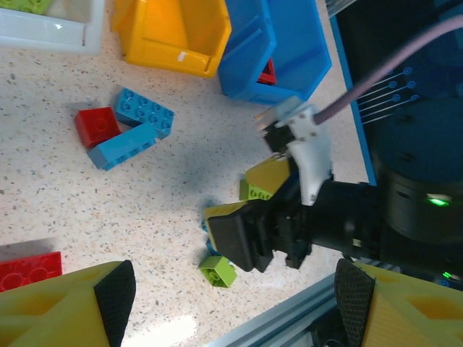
[request] If the red lego near column 97, row 126 tows the lime green lego near column 215, row 269 behind it, which way is the pair heading in the image, left or right?
[reply] left
[request] Should I tell a person facing the camera to turn to their right from the blue brick near column 135, row 110 to find the lime green lego near column 215, row 269?
[reply] no
